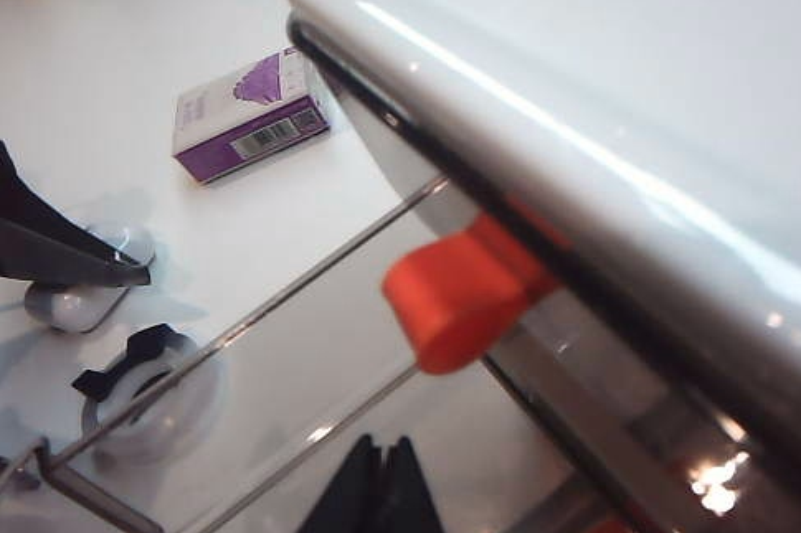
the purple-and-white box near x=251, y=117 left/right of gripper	Left.
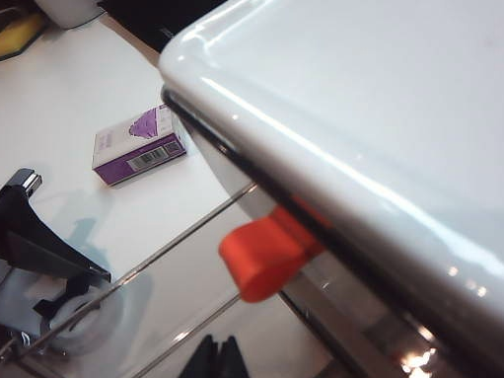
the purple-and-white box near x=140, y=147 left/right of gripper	Left.
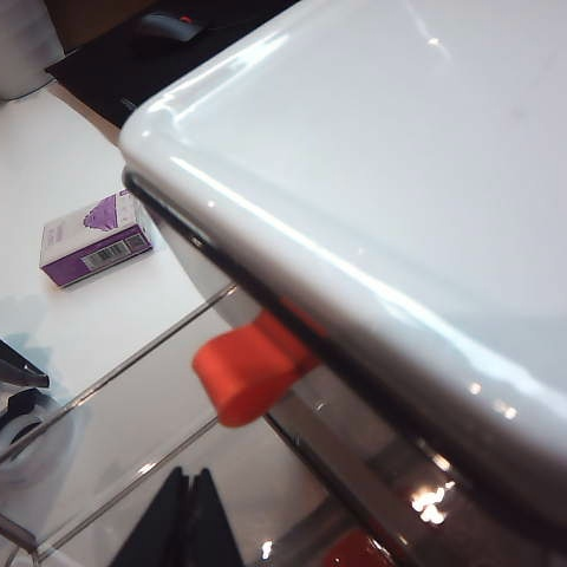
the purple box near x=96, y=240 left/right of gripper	Left.
